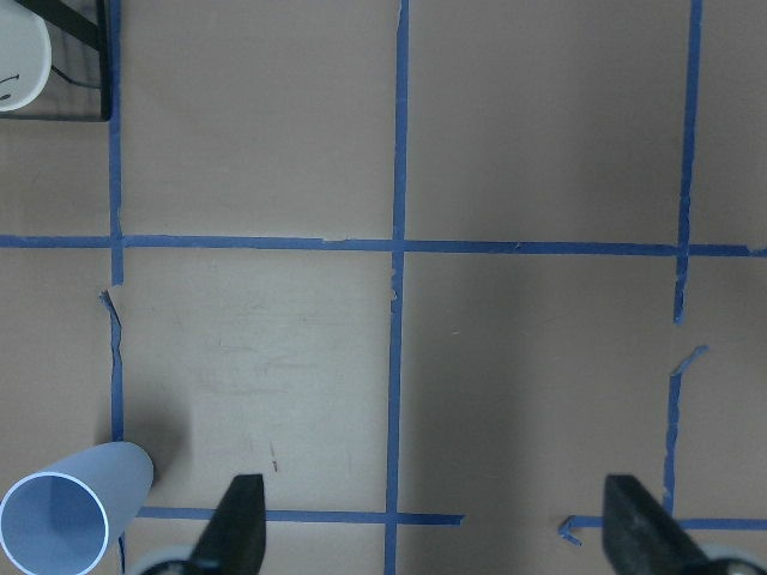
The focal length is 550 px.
I'm trying to aim at the cup at 65,514 — tell me the sideways and up/down shift. Reply in plain English.
The offset is 26.8 cm left and 15.0 cm down.

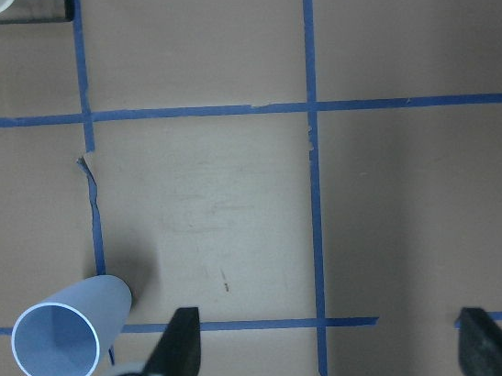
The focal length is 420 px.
I'm trying to aim at the cup at 61,336 — tell me the sideways and up/down shift. Reply in plain English.
The offset is 22.6 cm left and 12.3 cm down.

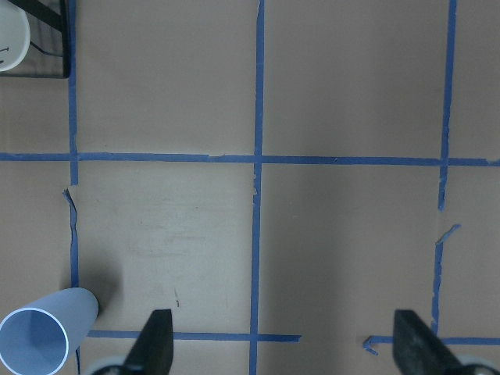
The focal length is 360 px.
I'm trying to aim at the cup at 41,333 — tell me the sideways and up/down shift. Reply in plain English.
The offset is 27.0 cm left and 14.8 cm down.

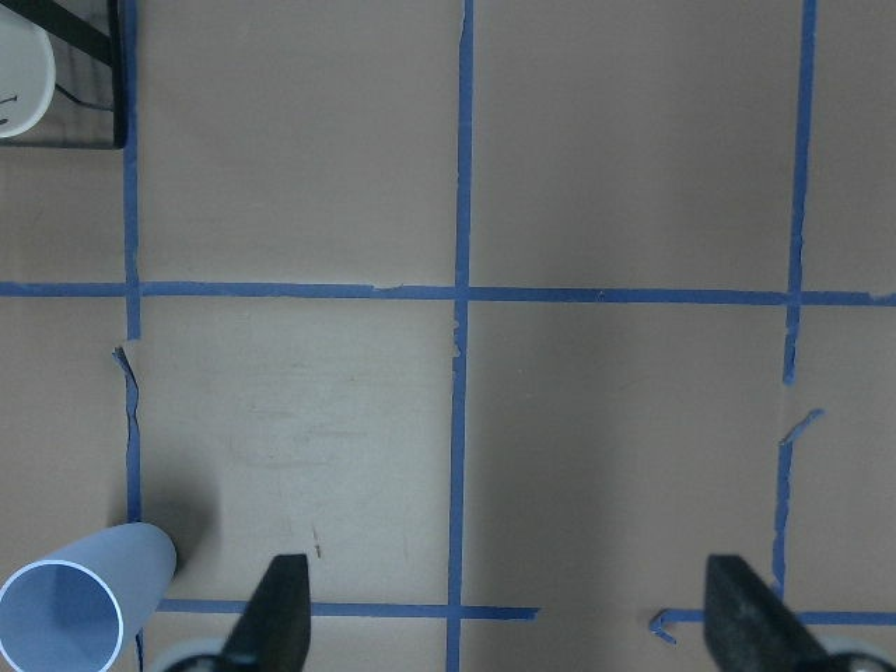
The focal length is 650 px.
I'm trying to aim at the cup at 79,602 — tell me the sideways and up/down shift. Reply in plain English.
The offset is 26.9 cm left and 15.4 cm down.

